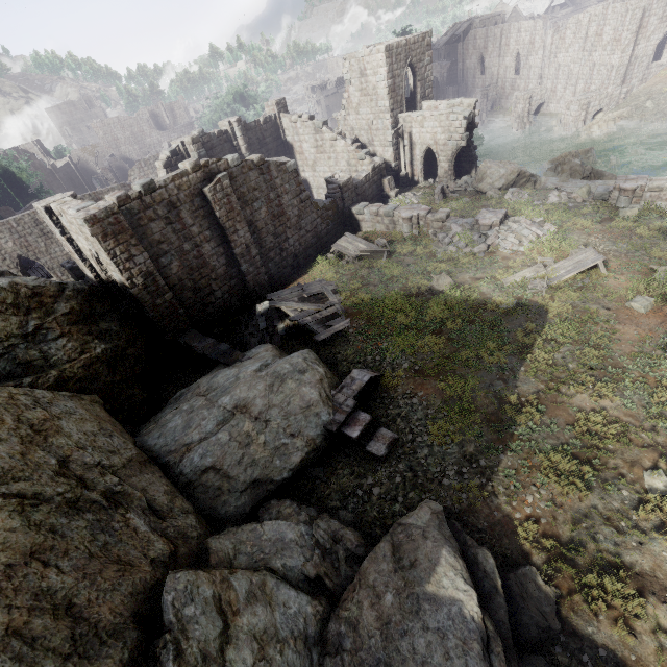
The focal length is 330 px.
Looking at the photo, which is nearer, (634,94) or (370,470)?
(370,470)

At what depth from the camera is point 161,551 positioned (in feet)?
22.1

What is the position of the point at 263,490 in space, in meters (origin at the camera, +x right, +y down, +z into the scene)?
(-2.00, 4.47, 9.50)

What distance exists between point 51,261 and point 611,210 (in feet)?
138

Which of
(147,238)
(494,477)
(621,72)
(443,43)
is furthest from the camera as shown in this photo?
(443,43)

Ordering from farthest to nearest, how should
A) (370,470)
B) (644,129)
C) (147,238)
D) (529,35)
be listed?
(529,35) > (644,129) > (147,238) > (370,470)

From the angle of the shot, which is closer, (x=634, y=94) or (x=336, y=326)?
(x=336, y=326)

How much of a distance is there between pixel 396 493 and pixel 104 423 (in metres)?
8.51

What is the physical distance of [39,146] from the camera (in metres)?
70.7

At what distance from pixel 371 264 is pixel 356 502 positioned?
1357cm

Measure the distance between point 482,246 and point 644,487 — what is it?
12.3 metres

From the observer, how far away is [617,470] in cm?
790

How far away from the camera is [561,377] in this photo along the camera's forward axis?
10.3 metres

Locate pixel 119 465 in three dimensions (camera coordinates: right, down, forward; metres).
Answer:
(-5.39, 3.32, 8.39)

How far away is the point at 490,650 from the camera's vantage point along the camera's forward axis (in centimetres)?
525

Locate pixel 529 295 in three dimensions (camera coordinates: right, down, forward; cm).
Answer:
(801, -155, 1359)

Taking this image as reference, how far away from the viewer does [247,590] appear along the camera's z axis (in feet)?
20.3

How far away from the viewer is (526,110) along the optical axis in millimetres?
44062

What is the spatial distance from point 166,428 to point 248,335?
21.0ft

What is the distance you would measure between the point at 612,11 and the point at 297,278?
44.1 m

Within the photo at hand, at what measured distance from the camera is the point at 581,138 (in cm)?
3566

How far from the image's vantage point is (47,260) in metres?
30.3

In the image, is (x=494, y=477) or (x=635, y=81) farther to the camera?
(x=635, y=81)
